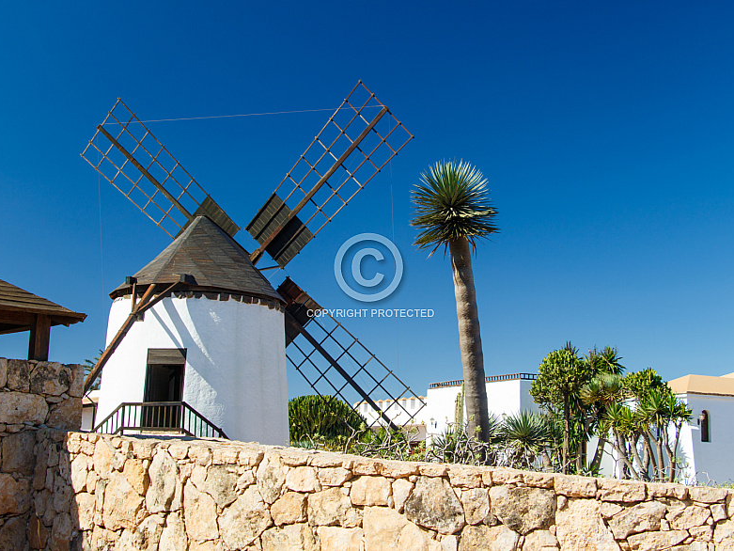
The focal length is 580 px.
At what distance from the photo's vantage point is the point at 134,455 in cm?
553

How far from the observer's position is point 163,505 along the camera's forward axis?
5.20m

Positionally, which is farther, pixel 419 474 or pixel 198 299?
pixel 198 299

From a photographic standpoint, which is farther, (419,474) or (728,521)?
(419,474)

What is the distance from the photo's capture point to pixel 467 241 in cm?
1162

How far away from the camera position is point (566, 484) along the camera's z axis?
3468 millimetres

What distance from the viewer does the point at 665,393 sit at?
15.6 metres

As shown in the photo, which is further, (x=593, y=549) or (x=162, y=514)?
(x=162, y=514)

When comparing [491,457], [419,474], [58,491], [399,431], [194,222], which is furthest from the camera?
[194,222]

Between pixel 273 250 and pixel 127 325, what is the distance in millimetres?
5352

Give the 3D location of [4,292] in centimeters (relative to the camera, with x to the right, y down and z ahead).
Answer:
(-412, 20, 665)

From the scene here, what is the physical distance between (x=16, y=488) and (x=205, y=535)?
2.88 metres

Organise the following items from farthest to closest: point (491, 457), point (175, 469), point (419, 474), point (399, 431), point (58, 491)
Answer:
1. point (399, 431)
2. point (491, 457)
3. point (58, 491)
4. point (175, 469)
5. point (419, 474)

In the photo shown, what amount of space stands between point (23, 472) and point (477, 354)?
723 centimetres

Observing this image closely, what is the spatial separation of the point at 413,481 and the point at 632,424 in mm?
13779

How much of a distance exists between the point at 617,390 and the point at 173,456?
50.2 ft

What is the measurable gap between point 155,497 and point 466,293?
23.3 ft

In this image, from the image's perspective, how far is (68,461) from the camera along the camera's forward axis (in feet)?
20.1

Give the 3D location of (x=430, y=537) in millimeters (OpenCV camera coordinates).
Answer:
(418, 1711, 3806)

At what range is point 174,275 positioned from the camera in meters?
12.3

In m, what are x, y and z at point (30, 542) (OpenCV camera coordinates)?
(-3.66, 2.90, 6.37)

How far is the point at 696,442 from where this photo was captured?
2091 centimetres

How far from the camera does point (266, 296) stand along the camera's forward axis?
12.9 m
